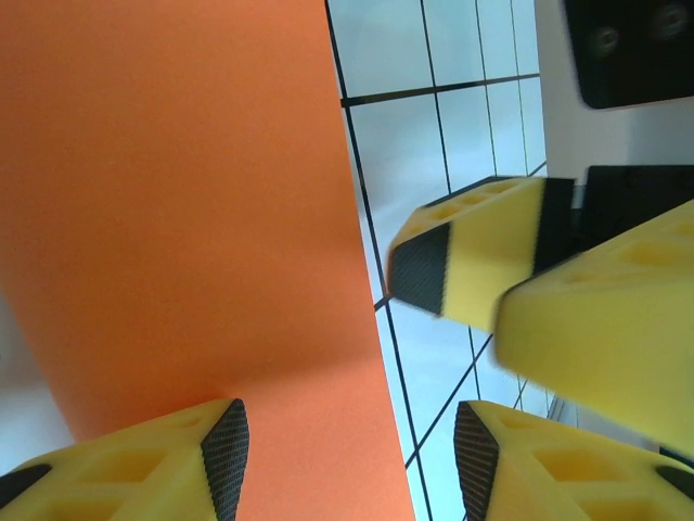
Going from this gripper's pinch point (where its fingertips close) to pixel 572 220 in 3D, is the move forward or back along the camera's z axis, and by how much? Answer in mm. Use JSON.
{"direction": "forward", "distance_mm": 53}

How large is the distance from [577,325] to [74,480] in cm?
8.2

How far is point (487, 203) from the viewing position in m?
0.131

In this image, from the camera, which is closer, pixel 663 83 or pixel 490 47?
pixel 663 83

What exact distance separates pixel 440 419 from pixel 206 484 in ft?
0.785

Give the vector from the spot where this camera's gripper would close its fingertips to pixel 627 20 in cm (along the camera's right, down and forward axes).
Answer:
(7.9, -10.3, 2.7)

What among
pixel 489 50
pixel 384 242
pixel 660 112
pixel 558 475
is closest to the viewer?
pixel 558 475

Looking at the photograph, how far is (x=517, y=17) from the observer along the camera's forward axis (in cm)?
41.8

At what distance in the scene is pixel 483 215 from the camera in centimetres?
13.0

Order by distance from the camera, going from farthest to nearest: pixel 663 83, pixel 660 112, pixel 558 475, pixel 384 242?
pixel 660 112, pixel 384 242, pixel 663 83, pixel 558 475

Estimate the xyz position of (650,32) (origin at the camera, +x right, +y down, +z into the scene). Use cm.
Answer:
(8.5, -6.4, 11.8)

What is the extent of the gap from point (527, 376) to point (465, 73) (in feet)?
0.946

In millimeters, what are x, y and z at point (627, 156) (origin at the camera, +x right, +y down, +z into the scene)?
(360, -135, 541)

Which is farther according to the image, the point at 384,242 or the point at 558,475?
the point at 384,242

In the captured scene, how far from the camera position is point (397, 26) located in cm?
23.4

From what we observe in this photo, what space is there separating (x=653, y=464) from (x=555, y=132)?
583 mm

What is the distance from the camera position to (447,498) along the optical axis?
29.2cm

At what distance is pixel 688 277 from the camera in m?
0.068

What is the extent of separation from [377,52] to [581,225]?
0.136 m

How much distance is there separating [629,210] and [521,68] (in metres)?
0.358

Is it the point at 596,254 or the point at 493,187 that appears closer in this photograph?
the point at 596,254

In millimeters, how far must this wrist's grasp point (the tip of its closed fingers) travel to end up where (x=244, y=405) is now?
23

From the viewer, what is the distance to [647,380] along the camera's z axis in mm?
71

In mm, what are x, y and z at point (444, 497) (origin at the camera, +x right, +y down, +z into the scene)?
(67, 159, 289)

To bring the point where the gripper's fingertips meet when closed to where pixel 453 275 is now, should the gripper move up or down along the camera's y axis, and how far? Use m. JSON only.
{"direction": "up", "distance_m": 0.031}

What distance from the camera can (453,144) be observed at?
296mm

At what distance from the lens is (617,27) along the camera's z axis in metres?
0.123
